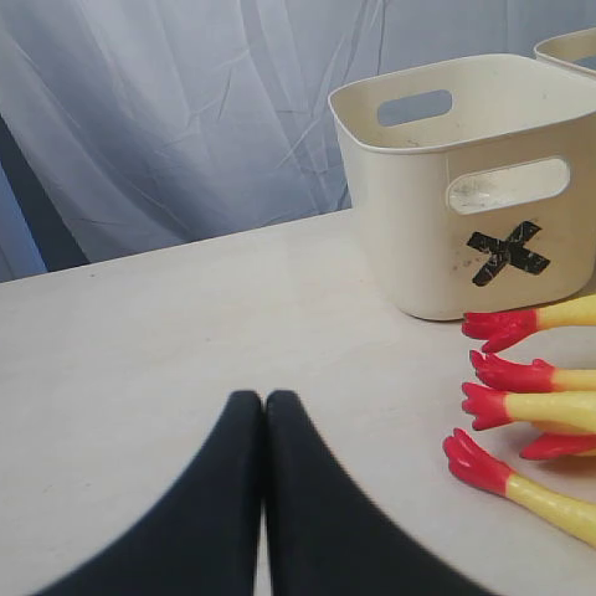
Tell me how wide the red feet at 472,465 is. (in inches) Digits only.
0.8

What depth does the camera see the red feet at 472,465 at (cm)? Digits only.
32.2

